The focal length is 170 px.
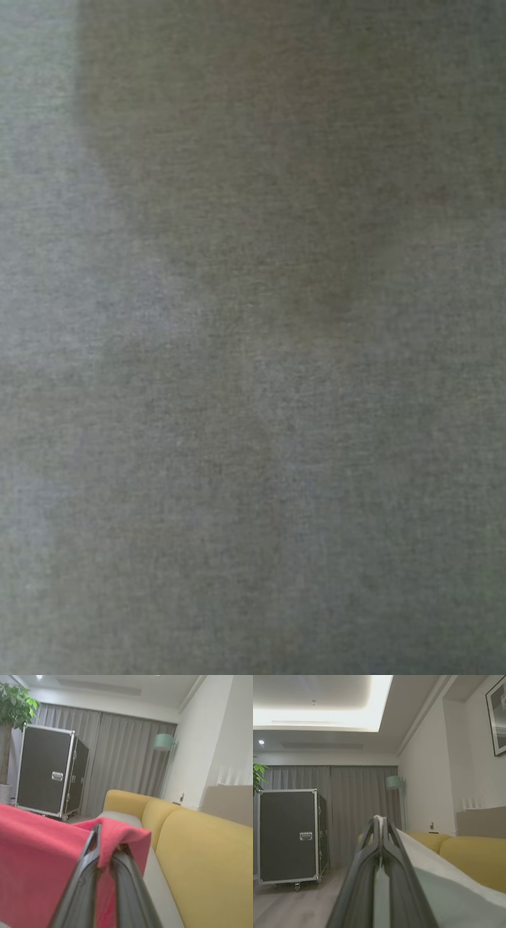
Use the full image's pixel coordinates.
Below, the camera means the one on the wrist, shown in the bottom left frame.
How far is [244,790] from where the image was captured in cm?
106.9

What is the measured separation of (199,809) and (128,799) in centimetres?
117.1

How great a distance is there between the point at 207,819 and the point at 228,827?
185 millimetres

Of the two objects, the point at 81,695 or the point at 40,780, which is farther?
the point at 81,695

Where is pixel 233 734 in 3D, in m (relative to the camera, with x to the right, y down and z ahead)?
(0.862, -0.542, 1.544)

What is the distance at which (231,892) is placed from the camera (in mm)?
458

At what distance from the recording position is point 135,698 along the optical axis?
328.4 centimetres

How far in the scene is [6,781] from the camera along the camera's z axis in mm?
2805

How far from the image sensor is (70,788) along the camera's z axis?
8.346 ft

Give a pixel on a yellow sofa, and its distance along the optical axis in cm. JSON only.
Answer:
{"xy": [230, 858], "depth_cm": 52.4}

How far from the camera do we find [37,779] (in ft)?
7.584

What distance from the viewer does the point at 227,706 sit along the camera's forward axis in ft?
5.030

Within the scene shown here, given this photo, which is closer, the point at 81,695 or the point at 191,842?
the point at 191,842

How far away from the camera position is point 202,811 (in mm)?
1545

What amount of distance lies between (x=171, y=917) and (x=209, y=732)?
5.575ft

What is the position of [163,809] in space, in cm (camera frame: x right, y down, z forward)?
(30.9, 7.3, 152.9)

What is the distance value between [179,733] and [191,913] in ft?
9.879

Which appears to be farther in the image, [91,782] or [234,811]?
[91,782]
